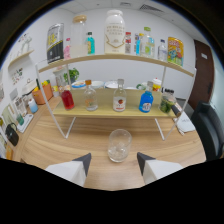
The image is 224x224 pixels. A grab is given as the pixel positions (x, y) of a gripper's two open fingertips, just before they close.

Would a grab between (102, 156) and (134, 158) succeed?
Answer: No

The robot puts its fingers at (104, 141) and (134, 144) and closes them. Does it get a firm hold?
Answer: Yes

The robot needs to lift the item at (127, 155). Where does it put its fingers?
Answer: [[105, 141], [134, 145]]

